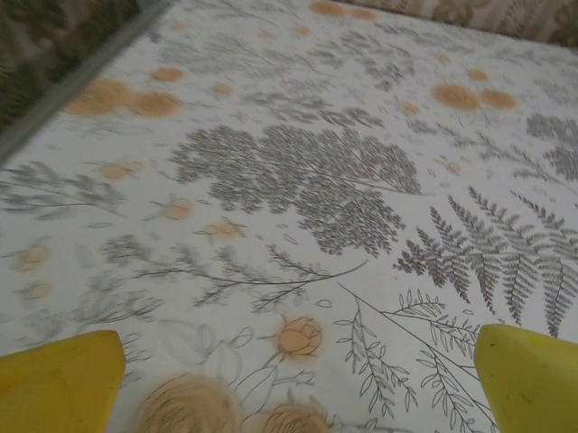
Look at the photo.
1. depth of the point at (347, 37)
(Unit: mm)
346 mm
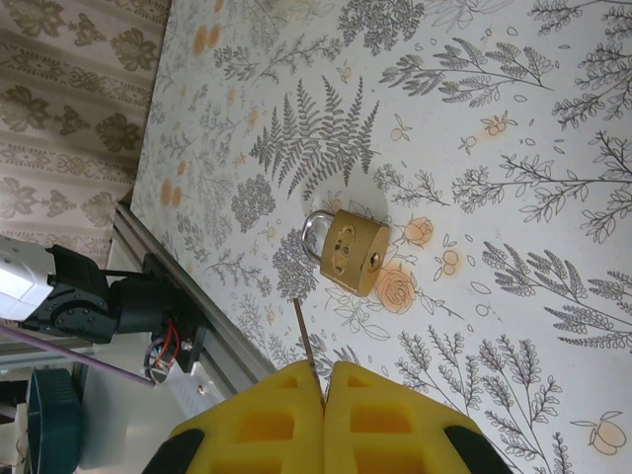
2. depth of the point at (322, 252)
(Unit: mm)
264 mm
